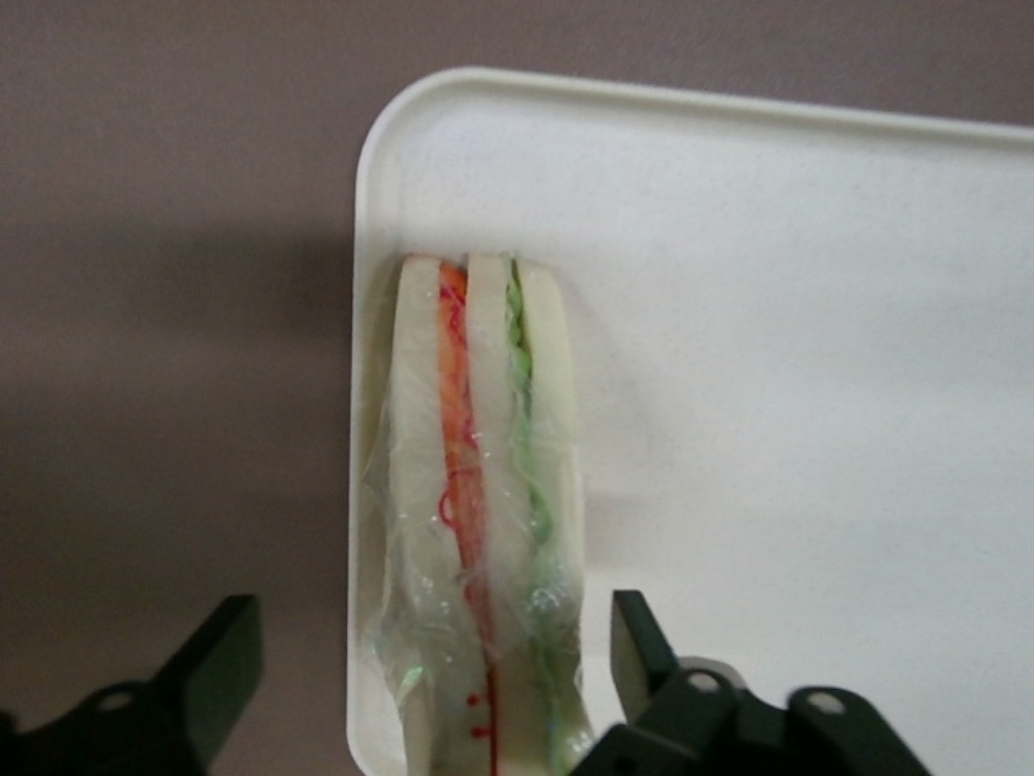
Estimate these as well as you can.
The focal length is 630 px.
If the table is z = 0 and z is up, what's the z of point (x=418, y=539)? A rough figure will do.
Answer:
roughly 7 centimeters
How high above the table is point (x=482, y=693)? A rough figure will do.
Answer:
roughly 8 centimeters
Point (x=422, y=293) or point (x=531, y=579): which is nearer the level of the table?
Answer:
point (x=422, y=293)
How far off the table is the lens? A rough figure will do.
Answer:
roughly 20 centimeters
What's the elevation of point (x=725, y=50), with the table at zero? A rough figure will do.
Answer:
roughly 0 centimeters
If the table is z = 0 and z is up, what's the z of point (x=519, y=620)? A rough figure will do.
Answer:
roughly 8 centimeters
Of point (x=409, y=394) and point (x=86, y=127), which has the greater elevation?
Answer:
point (x=409, y=394)
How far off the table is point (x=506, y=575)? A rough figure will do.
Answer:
roughly 7 centimeters
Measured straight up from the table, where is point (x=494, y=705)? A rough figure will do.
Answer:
roughly 8 centimeters
